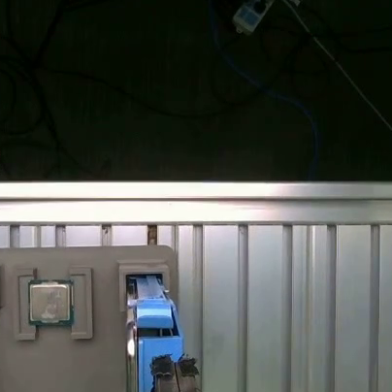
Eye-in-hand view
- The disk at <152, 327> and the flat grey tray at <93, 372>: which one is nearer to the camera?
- the disk
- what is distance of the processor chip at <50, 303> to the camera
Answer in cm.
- 31.3 cm
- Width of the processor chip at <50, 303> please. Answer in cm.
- 3.6 cm
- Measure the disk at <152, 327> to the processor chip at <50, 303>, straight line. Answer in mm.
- 151 mm
